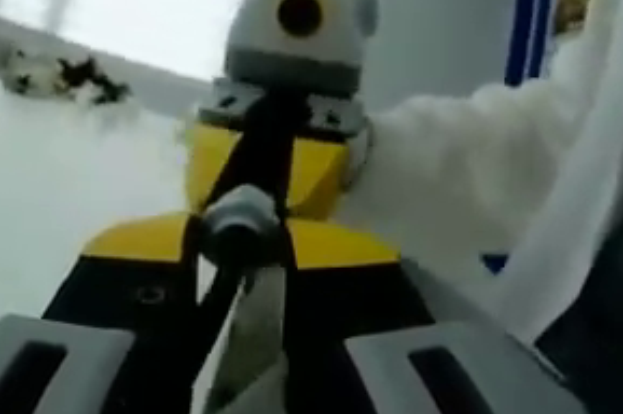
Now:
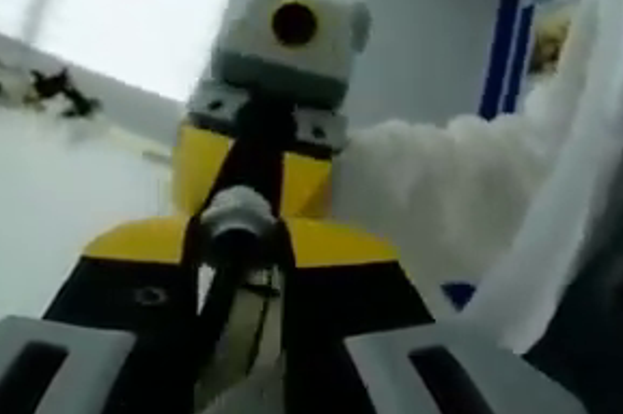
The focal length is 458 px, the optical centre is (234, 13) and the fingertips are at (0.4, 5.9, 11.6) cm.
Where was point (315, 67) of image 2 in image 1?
[325, 56]
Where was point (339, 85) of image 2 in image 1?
[352, 70]
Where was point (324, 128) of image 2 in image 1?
[338, 114]
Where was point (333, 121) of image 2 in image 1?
[348, 106]
